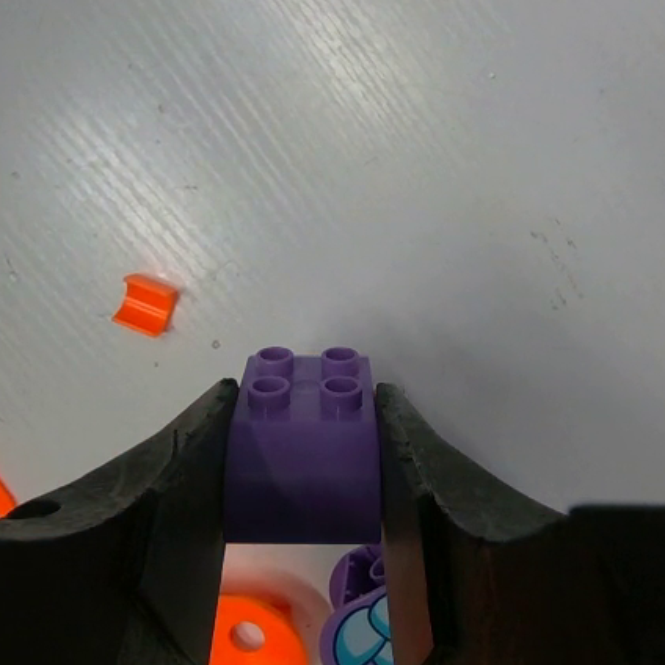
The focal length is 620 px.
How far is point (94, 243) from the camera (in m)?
0.206
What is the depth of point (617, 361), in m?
0.195
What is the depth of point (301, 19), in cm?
18.5
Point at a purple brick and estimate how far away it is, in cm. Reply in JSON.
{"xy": [303, 441], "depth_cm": 12.9}
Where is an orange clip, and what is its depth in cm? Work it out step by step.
Position in the image: (145, 301)
Edges: (137, 332), (155, 278)
Span in pixels = sqrt((155 - 137)^2 + (332 - 278)^2) = 57 px
True span: about 1.9 cm
Depth = focal length * true span / span in pixels = 620 * 1.9 / 57 = 20.7 cm
